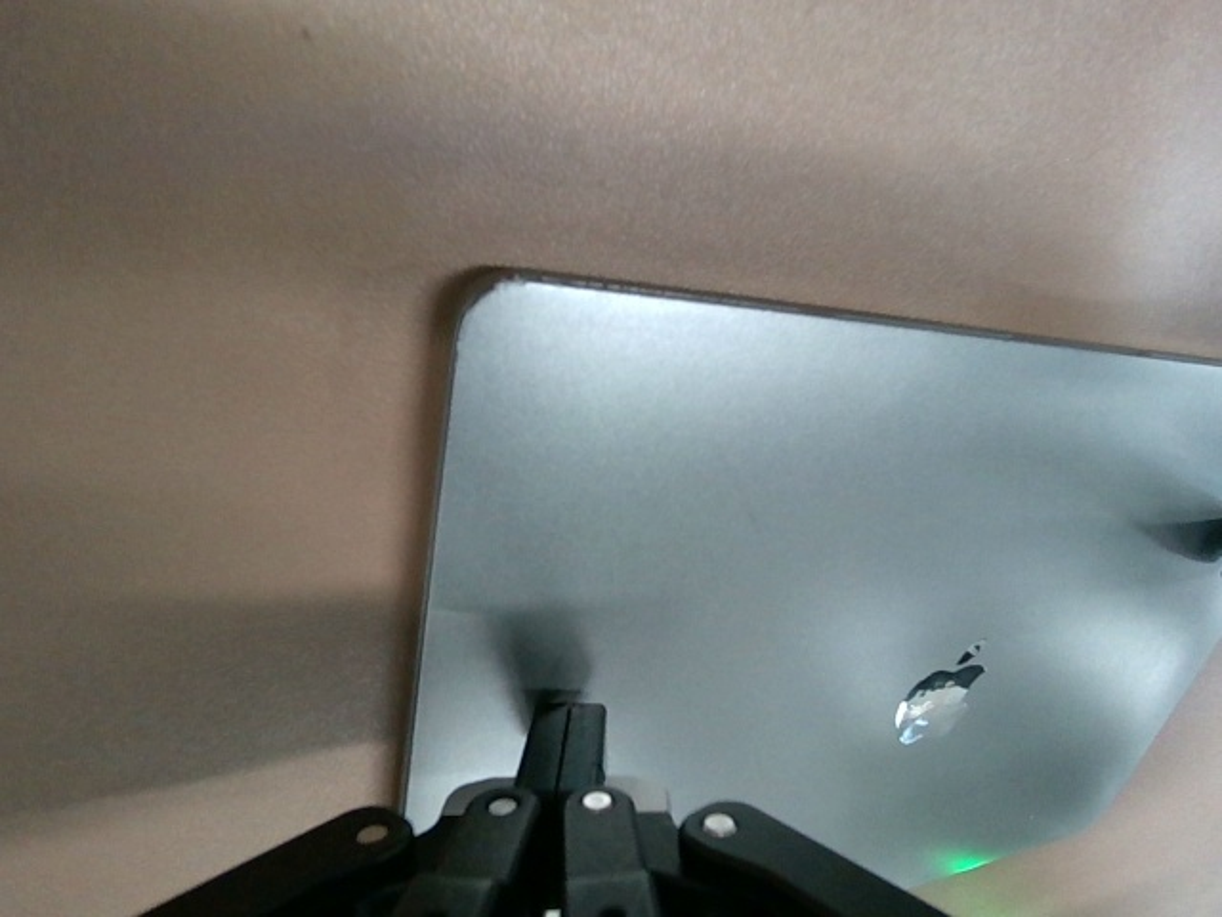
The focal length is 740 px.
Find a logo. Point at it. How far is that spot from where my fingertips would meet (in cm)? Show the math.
Where the fingertips would meet: at (570, 746), depth ≈ 16.4 cm
Logo: at (940, 696), depth ≈ 22.4 cm
Ahead = object depth - fingertip depth = 22.4 - 16.4 = 6.0 cm
Right of the fingertips ≈ 10.9 cm
Down from the fingertips ≈ 0.8 cm
Total distance = √(ahead² + right² + down²) = √(6.0² + 10.9² + 0.8²) = 12.5 cm
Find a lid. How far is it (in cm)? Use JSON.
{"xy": [766, 499], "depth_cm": 16.3}
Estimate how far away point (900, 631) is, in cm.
20.2
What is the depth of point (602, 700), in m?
0.173
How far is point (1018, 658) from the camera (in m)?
0.231
